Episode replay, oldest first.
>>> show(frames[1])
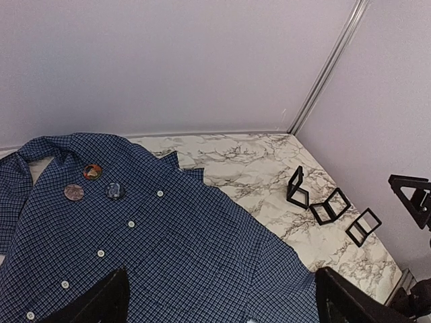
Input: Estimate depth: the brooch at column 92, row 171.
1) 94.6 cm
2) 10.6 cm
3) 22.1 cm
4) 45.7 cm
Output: 4
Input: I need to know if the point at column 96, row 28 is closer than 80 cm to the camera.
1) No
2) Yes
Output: 2
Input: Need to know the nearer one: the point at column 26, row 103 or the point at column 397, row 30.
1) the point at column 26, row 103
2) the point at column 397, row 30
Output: 1
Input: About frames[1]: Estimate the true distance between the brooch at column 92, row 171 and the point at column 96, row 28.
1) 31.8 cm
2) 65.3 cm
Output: 1
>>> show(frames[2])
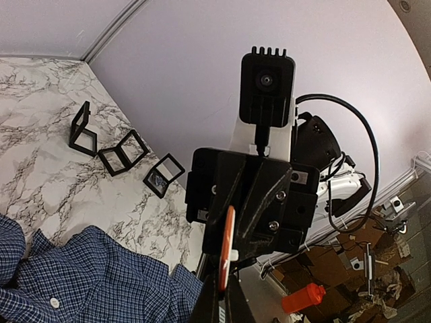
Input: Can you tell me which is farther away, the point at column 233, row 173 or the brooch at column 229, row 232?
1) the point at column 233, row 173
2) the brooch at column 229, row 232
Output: 1
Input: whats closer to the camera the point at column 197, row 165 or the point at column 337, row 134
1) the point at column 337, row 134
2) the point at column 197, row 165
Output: 2
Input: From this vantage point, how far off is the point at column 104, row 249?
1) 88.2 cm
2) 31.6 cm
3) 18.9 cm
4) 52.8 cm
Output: 2
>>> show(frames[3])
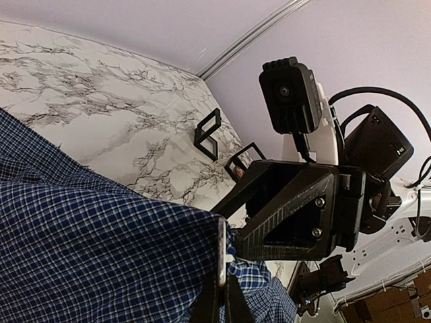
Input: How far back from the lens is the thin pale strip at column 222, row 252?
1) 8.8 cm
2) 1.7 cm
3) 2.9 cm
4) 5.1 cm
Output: 1
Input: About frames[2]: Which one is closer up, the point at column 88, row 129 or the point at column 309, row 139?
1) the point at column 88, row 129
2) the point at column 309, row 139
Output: 2
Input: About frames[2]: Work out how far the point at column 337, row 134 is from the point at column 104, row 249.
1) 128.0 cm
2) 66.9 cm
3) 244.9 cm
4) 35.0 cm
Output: 2
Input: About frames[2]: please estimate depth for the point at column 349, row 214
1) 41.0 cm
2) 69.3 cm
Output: 2
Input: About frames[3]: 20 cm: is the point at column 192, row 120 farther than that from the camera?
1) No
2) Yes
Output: 2
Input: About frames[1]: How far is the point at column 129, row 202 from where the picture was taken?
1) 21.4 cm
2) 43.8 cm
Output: 2
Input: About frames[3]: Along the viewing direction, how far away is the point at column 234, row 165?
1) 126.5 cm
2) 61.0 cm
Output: 2
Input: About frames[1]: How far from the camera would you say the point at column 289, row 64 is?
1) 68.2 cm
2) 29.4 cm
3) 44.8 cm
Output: 1
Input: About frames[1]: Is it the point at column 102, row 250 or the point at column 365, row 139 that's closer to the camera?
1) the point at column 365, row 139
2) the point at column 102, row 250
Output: 2
